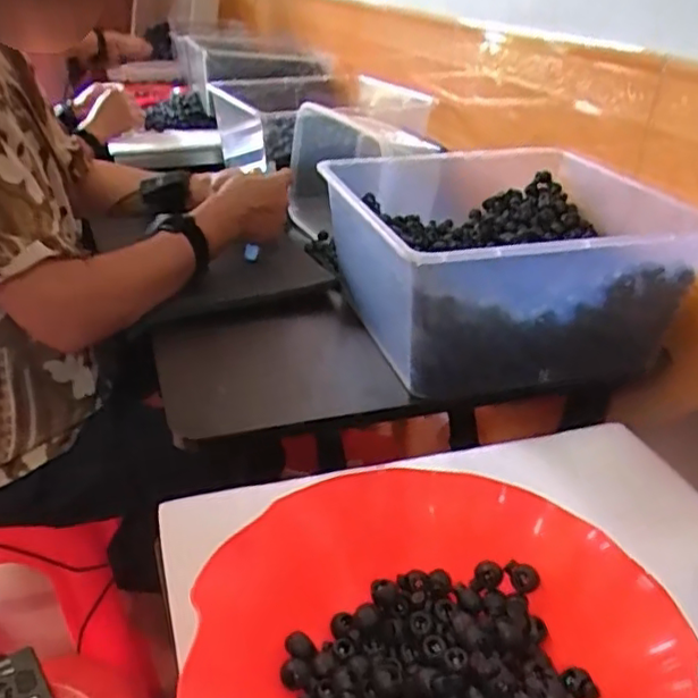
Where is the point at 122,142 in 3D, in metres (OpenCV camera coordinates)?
(-0.451, -0.407, 1.398)

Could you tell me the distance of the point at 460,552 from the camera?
1.321 feet

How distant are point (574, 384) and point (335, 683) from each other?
0.407 meters

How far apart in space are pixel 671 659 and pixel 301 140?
0.923m

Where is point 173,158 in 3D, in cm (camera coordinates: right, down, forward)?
(-35.0, -37.6, 140.1)

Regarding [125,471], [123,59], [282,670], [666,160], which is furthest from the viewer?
[123,59]

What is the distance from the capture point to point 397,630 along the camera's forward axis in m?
0.376

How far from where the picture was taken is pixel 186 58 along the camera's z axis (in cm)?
186.1

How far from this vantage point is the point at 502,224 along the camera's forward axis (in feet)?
2.627

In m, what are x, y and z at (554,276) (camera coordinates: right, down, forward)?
(0.169, -0.059, 0.592)

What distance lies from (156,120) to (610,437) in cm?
126.5

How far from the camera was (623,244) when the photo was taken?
58.3 cm

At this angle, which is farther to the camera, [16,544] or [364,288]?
[16,544]

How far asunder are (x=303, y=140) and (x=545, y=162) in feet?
1.341

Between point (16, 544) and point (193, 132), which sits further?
point (193, 132)

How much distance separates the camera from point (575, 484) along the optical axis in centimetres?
52.0

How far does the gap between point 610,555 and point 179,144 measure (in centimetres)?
129.3

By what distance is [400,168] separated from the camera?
790 millimetres

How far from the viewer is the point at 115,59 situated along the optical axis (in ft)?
6.344

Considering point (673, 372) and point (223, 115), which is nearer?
point (673, 372)

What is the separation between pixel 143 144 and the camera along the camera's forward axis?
139.2cm

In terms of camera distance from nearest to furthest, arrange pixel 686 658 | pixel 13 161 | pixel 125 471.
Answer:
1. pixel 686 658
2. pixel 13 161
3. pixel 125 471

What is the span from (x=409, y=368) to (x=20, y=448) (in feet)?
1.625
